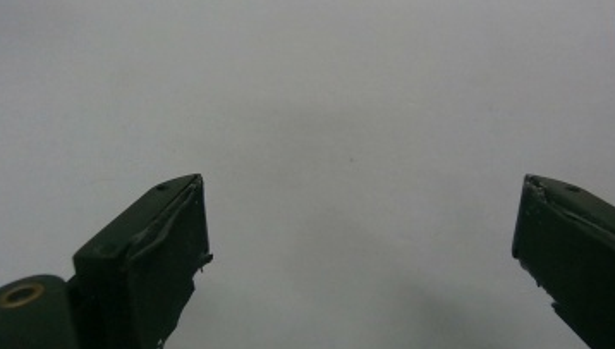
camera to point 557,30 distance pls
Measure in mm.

Approx. 201mm

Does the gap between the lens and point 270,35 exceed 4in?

Yes

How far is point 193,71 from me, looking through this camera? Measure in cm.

Approx. 19cm

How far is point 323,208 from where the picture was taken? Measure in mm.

Approx. 149mm

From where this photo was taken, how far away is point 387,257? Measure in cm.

Approx. 14cm

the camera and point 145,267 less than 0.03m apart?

No

